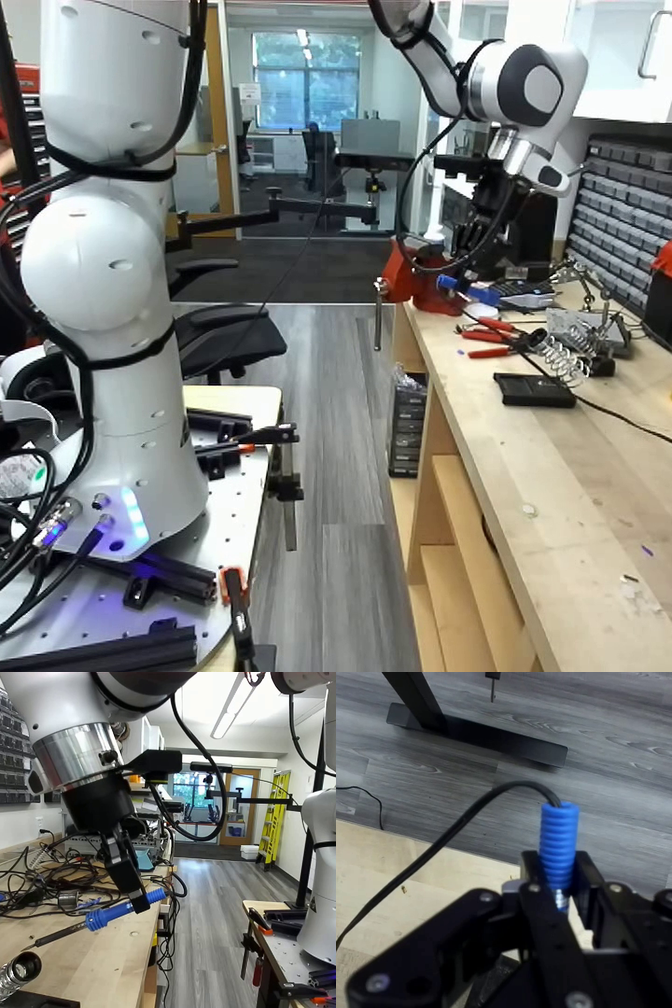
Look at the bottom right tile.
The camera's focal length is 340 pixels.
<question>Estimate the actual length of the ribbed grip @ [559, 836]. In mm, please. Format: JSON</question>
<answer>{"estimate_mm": 39}</answer>
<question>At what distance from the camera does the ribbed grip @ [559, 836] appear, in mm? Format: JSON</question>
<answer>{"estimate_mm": 155}</answer>
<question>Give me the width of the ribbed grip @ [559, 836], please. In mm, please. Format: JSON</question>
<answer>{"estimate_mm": 16}</answer>
